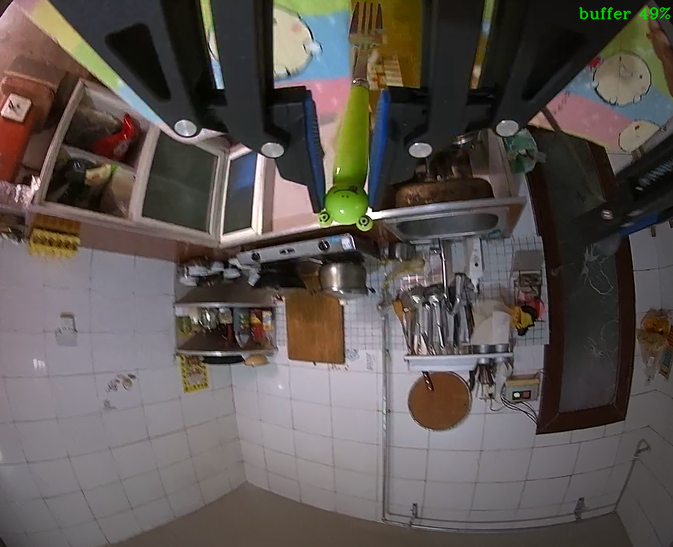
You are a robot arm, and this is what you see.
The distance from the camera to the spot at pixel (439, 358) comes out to 1.44 meters.
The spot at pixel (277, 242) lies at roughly 1.43 meters from the camera.
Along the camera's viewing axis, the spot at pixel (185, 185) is 1.36 meters out.
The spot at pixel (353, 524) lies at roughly 1.50 meters from the camera.
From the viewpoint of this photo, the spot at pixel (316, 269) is 1.65 meters away.
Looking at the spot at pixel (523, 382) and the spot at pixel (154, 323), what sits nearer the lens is the spot at pixel (523, 382).
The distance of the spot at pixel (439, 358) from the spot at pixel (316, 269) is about 0.85 meters.
